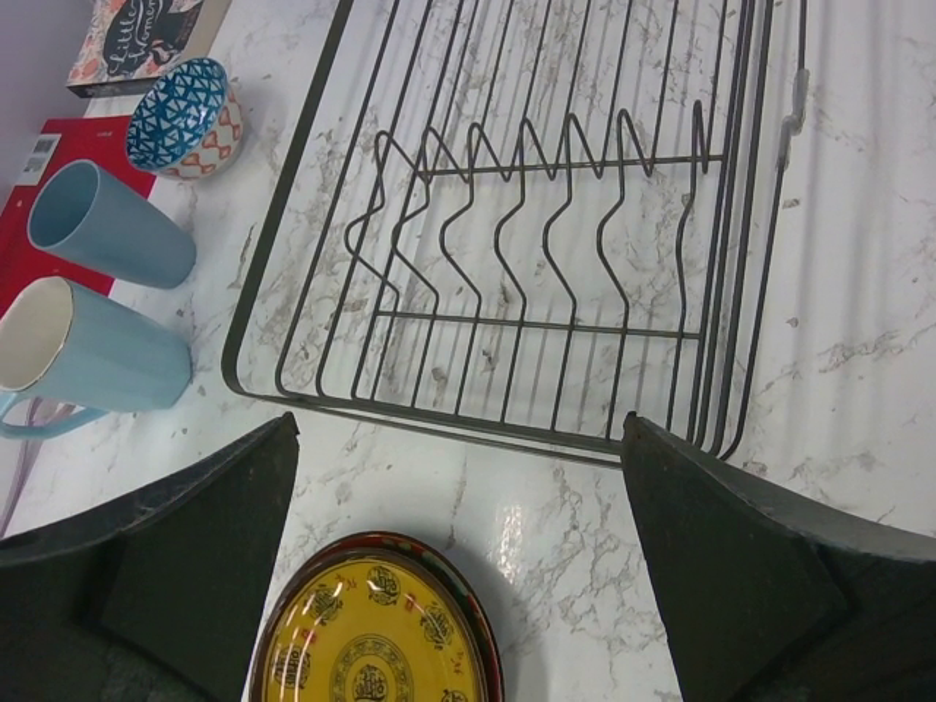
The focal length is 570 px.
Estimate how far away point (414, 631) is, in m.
0.309
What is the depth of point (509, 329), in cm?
36.8
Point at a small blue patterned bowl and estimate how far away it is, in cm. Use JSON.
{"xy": [186, 123], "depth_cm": 54.3}
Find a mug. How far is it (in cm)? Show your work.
Position in the image: (89, 220)
Edges: (99, 270), (130, 188)
Apparent span = sqrt((130 - 99)^2 + (270 - 188)^2) = 88 px
Real span: about 7.0 cm
Distance from the camera = focal length * real span / apparent span = 570 * 7.0 / 88 = 45.3 cm
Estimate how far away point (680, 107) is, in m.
0.371
